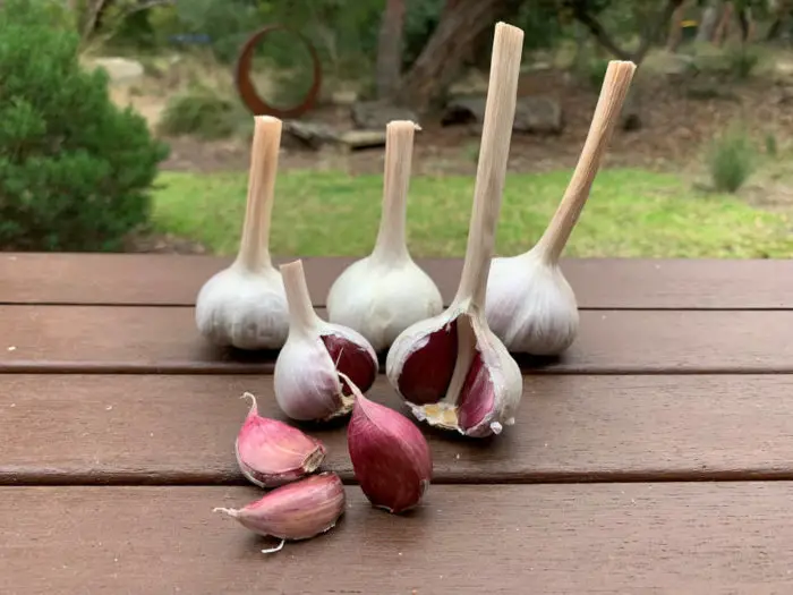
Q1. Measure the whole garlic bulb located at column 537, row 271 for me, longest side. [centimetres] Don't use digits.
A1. Fourteen centimetres.

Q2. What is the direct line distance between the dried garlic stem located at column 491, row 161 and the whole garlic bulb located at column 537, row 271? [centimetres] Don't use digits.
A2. Nine centimetres.

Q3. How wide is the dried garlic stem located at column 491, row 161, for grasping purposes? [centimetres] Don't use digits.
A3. One centimetre.

